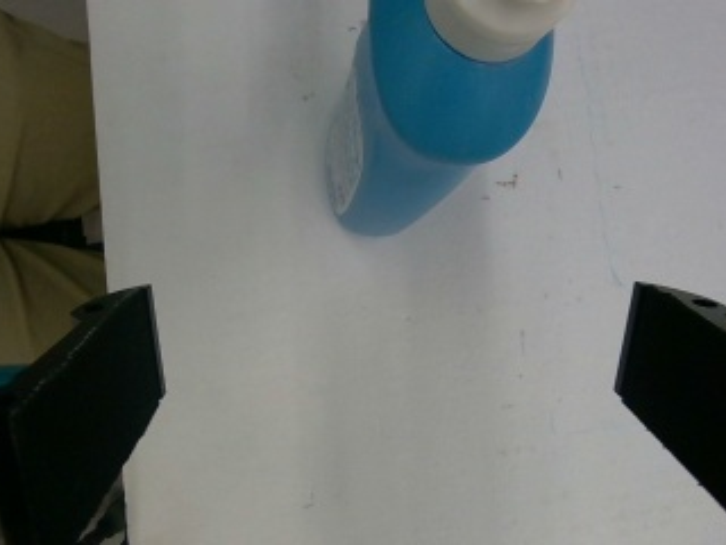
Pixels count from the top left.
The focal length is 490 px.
Quick one: the bottle near x=432, y=107 nearer the lens than pixel x=123, y=362?
no
Need to know how much deeper pixel x=64, y=157 is than pixel x=715, y=26. Use cm.
roughly 7.4 cm
Which of these is closer to the viewer: pixel x=364, y=166 or pixel x=259, y=82?
pixel x=364, y=166
distance camera pixel x=404, y=473
Use cm.
roughly 28.4 cm
